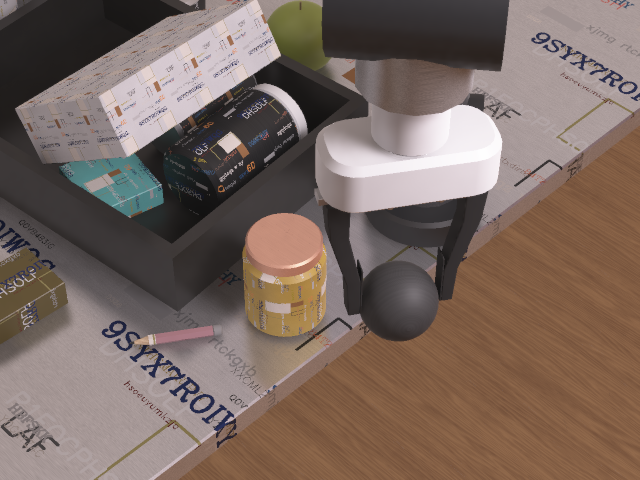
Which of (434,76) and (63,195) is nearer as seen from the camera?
(434,76)

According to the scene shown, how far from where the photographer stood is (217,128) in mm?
1507

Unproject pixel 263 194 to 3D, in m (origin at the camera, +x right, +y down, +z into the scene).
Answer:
(-0.056, -0.045, 1.480)

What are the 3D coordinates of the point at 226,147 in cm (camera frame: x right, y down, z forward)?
(-9.4, -9.3, 149.4)

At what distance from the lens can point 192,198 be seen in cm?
152.3

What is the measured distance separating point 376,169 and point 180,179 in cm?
62.3

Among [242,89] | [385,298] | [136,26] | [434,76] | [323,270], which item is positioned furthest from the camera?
[136,26]

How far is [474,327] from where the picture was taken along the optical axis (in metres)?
2.36

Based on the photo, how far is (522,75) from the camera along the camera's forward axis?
5.605 feet

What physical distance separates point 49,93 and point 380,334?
1.974ft

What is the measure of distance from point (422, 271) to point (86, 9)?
842 mm

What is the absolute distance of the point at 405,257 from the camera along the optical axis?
1.51m

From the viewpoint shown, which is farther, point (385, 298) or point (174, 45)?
point (174, 45)

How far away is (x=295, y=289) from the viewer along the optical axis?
1.38m

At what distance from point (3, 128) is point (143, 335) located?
0.35 m

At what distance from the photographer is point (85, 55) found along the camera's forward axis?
5.667ft

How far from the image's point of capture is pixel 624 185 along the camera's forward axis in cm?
259.0
